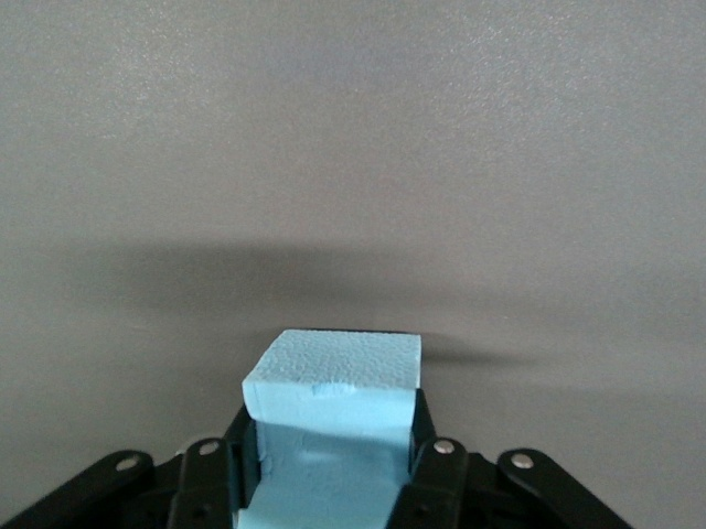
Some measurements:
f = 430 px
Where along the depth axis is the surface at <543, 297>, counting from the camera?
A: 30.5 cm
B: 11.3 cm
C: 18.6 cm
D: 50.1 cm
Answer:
C: 18.6 cm
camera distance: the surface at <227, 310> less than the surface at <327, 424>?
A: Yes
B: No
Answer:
B: No
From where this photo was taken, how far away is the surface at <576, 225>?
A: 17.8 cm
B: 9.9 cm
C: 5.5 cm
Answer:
A: 17.8 cm
